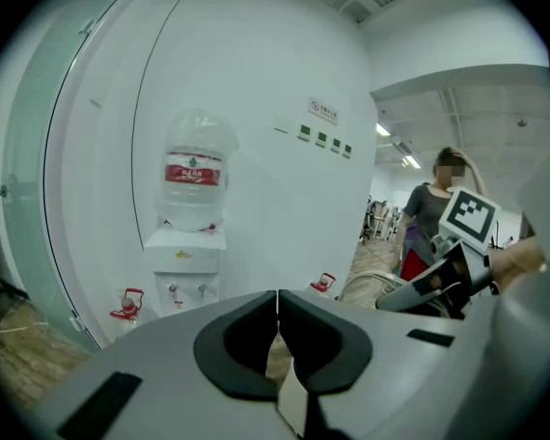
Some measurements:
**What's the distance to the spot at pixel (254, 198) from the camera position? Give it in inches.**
30.2in.

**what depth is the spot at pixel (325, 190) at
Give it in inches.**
36.7in.

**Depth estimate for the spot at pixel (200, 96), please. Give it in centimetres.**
53.6cm.

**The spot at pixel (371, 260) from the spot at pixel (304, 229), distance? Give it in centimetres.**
252.2cm.

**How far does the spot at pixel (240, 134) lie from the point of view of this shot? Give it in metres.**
0.660m.

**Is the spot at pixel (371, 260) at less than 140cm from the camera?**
No.

